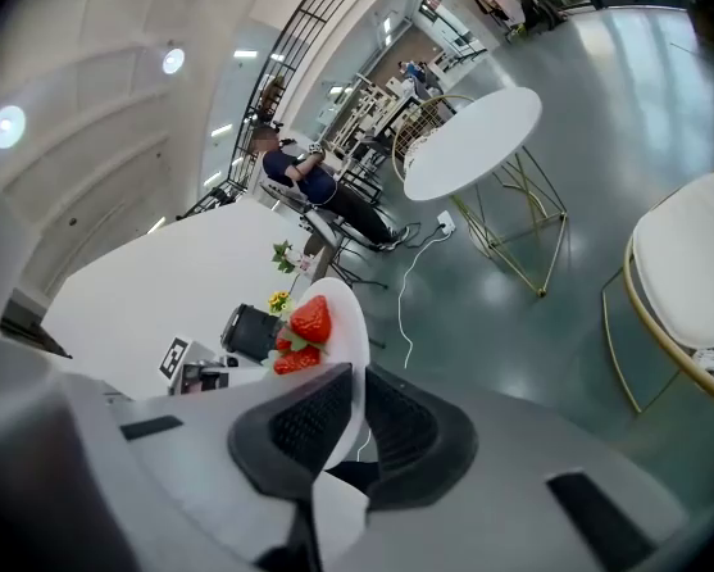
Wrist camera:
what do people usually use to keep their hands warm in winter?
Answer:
gloves or mittens
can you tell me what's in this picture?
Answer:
a tilted wide-angle view from a gripper in a big bright room, with red strawberry-like items by a white surface, a round white table with gold legs, and a person in a dark top in the background.
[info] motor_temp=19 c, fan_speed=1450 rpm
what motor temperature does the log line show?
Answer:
the log line shows a motor temperature of 19 c.
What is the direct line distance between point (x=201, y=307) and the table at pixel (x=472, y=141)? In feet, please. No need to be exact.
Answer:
10 feet
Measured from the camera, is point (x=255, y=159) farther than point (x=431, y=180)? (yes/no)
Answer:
Yes
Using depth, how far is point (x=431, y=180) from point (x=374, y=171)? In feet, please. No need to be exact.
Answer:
13 feet
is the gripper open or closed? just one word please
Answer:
closed
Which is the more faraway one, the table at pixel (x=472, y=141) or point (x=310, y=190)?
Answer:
I'd go with point (x=310, y=190).
